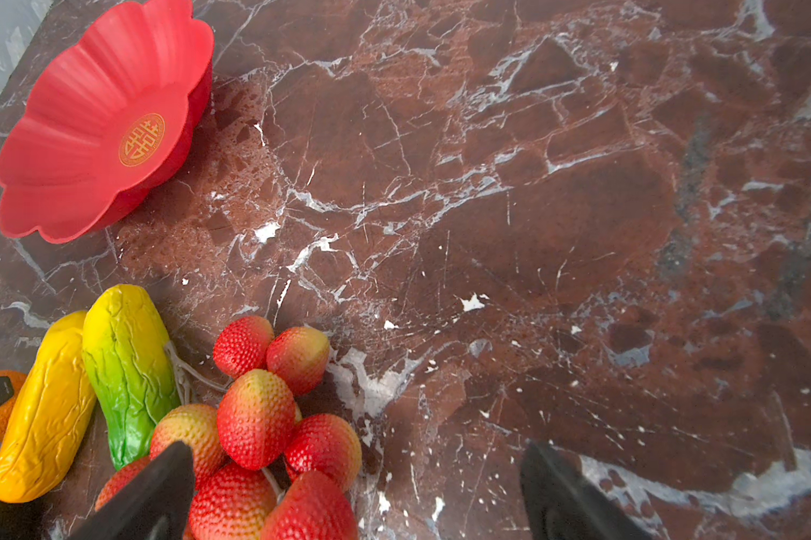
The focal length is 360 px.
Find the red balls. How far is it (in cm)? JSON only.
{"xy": [253, 418], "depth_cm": 15.9}
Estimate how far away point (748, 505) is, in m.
0.148
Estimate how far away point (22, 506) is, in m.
0.251
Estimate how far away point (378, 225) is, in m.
0.249
